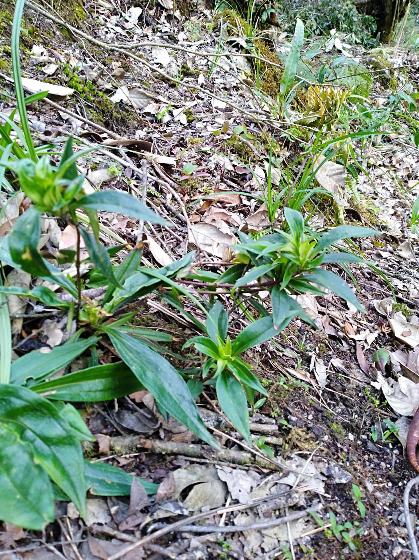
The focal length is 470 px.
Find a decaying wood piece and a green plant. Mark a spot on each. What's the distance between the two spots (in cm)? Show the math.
Decaying wood piece: at (186, 450), depth: about 36.7 cm
Green plant: at (231, 365), depth: about 35.9 cm
Offset in the image plane: about 7.7 cm
Depth offset = 36.7 - 35.9 = 0.8 cm
Total distance = sqrt(offset in the image plane^2 + depth offset^2) = sqrt(7.7^2 + 0.8^2) = 7.7 cm
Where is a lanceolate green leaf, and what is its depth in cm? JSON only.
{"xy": [161, 381], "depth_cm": 33.9}
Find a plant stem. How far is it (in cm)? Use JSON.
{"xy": [78, 274], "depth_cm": 32.4}
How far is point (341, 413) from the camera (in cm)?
46.3
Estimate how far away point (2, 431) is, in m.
0.298
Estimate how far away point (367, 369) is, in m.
0.532
